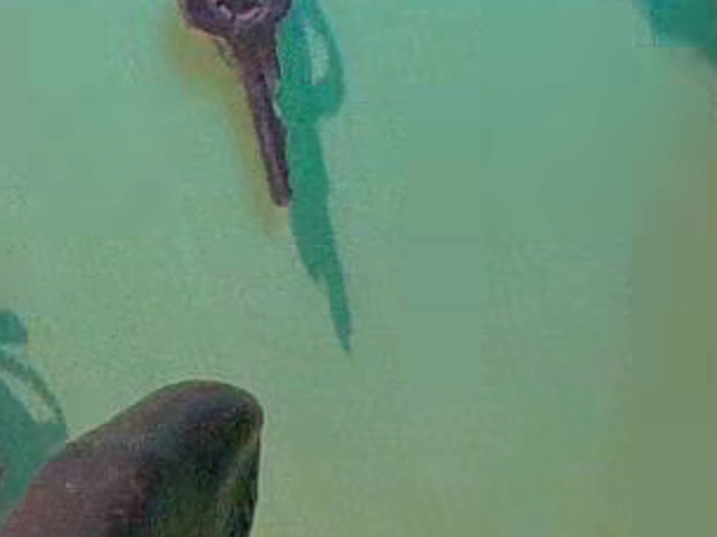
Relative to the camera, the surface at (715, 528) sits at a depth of 9.8 inches.
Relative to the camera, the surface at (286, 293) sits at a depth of 8.6 inches.
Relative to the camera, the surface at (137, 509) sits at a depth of 2.8 inches.
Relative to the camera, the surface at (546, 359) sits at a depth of 9.0 inches.
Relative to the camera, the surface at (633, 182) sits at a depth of 8.6 inches.
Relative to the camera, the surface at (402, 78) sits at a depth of 8.2 inches.
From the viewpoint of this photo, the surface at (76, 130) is 8.1 inches away.
